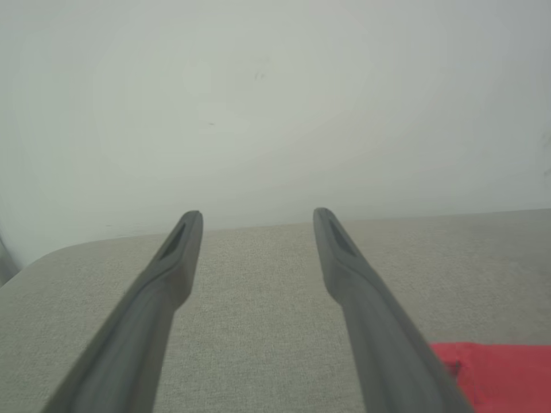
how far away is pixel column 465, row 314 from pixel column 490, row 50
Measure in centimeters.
Roughly 58.8 centimeters in a straight line.
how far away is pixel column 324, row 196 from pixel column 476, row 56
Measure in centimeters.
Roughly 43.9 centimeters in a straight line.
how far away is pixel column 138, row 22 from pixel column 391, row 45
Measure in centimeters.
Roughly 49.2 centimeters in a straight line.
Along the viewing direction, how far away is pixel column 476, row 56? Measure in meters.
Approximately 0.579 meters.
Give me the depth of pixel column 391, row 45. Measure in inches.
Roughly 21.9 inches.
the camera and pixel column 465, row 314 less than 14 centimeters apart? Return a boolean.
false
